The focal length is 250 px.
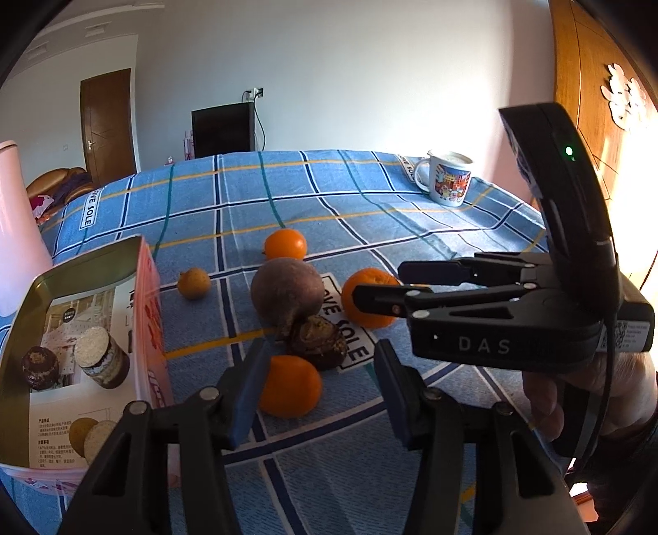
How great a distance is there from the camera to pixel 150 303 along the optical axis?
0.492ft

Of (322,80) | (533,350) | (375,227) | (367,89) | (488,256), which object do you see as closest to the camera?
(533,350)

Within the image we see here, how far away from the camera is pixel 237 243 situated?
26.1 centimetres

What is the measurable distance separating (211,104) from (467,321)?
7.792 feet

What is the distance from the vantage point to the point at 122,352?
12.7 cm

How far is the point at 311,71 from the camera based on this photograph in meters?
1.080

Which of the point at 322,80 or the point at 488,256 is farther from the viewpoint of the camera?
the point at 322,80

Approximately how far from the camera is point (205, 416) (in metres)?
0.063

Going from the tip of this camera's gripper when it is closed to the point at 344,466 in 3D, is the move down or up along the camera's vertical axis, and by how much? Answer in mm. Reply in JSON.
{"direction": "down", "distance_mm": 59}

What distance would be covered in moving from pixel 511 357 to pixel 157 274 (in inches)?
10.15

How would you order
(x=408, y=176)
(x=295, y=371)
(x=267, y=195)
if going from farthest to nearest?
(x=408, y=176) → (x=267, y=195) → (x=295, y=371)

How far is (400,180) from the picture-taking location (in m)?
0.459

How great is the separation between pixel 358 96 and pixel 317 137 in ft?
1.180

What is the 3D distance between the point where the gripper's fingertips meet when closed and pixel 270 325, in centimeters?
5.8

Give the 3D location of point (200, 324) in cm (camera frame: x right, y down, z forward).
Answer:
(-9.0, 3.2, 17.0)

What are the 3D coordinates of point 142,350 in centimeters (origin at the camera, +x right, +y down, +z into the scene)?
(-9.5, 3.6, 10.5)

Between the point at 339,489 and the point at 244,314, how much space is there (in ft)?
0.448

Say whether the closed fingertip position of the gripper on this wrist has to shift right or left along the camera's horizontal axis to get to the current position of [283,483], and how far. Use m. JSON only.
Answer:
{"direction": "left", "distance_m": 0.018}

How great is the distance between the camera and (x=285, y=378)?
116 millimetres

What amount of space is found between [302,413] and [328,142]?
1.471 meters

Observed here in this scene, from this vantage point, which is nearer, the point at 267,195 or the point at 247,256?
the point at 247,256

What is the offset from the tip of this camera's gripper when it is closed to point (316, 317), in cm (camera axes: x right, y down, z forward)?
(-0.3, -1.2, 2.4)

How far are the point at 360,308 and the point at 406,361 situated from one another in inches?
2.00

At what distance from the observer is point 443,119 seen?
2.936 ft

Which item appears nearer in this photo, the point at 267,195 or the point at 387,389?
the point at 387,389

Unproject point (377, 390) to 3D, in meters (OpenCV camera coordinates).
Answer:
(0.034, 0.066, 0.141)

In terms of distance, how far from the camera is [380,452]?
0.110 meters
